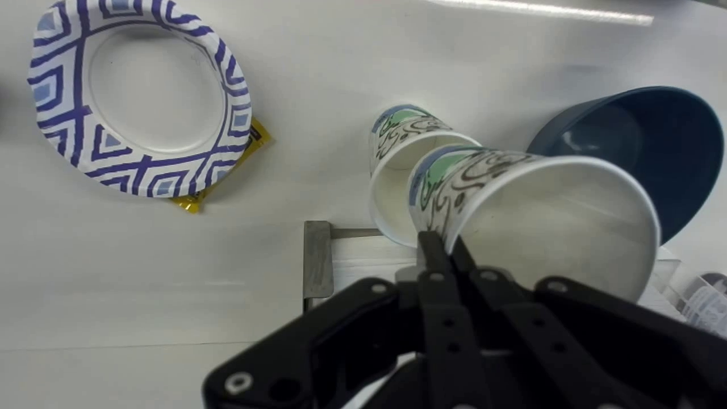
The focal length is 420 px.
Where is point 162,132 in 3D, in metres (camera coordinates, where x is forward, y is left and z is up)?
(0.347, 0.171, 0.063)

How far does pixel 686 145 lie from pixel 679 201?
2.27 inches

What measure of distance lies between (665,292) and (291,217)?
460mm

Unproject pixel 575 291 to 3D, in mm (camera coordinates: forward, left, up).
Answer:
(118, -59, -23)

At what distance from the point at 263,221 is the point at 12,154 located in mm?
209

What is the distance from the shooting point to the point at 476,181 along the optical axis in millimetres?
160

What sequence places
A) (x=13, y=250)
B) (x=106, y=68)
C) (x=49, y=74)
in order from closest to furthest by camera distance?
1. (x=49, y=74)
2. (x=106, y=68)
3. (x=13, y=250)

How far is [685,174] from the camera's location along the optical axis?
38.0 centimetres

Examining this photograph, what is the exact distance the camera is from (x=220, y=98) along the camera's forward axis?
0.339 metres

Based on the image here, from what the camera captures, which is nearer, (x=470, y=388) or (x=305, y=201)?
(x=470, y=388)

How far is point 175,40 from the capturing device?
314 mm

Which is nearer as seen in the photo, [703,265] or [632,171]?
[632,171]

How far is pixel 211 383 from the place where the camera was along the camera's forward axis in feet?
0.278

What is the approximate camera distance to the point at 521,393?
0.085 metres

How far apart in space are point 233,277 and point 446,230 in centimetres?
33.1

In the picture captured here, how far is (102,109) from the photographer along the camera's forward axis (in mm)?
332

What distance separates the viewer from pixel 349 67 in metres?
0.338
